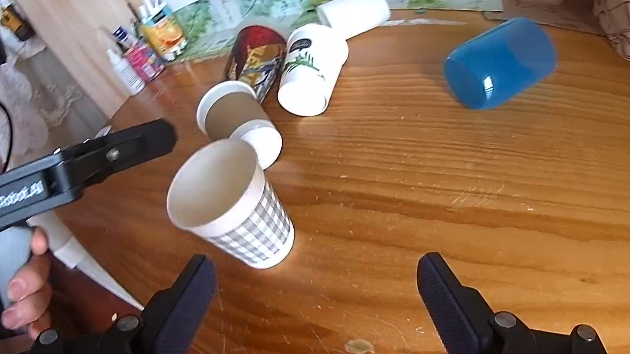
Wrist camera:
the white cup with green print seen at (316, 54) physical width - 0.059 m
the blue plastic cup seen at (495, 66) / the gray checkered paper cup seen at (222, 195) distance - 0.241 m
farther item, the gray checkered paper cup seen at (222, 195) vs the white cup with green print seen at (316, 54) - the white cup with green print
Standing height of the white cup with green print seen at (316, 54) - 0.066 m
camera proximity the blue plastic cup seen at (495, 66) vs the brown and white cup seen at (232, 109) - the blue plastic cup
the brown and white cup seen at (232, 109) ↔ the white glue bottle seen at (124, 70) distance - 0.520 m
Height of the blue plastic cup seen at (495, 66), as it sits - 0.058 m
